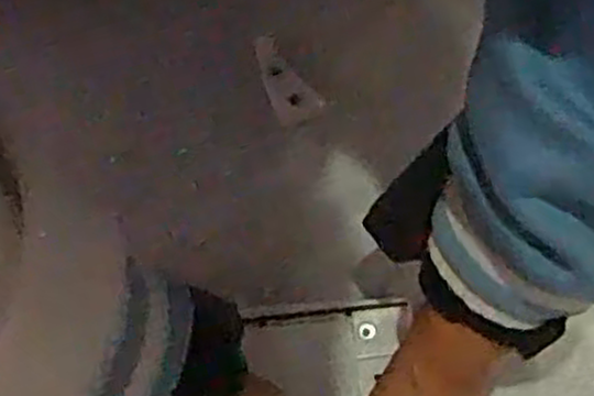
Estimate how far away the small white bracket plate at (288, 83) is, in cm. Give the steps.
Edge pixels: (255, 39), (318, 115)
Actual size ≈ 6.1 cm
Size in pixels = sqrt((318 - 255)^2 + (115 - 39)^2) = 99 px
Focal length ≈ 850 px
Distance from the camera = focal length * actual size / size in pixels = 850 * 6.1 / 99 = 52.4 cm
